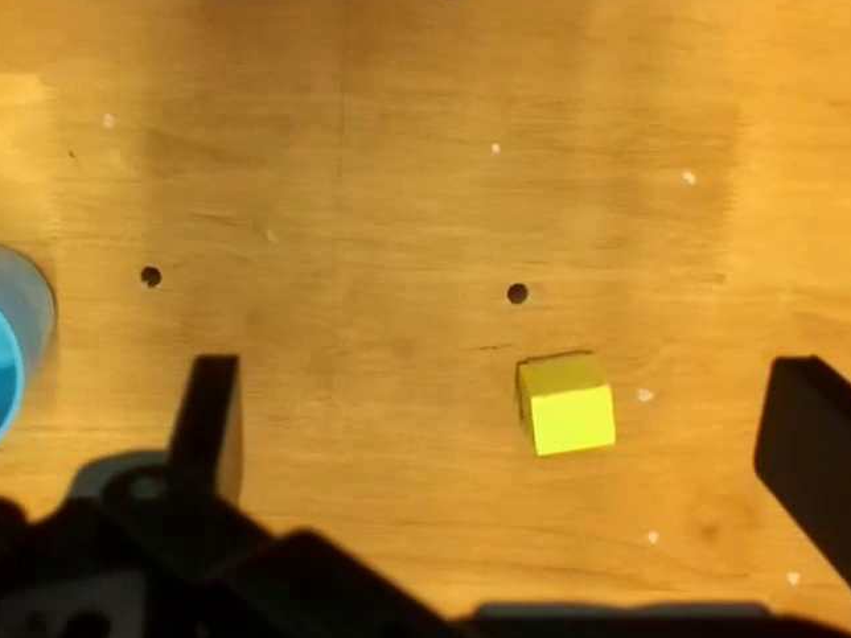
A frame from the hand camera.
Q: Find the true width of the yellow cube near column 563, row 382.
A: ~1.5 inches
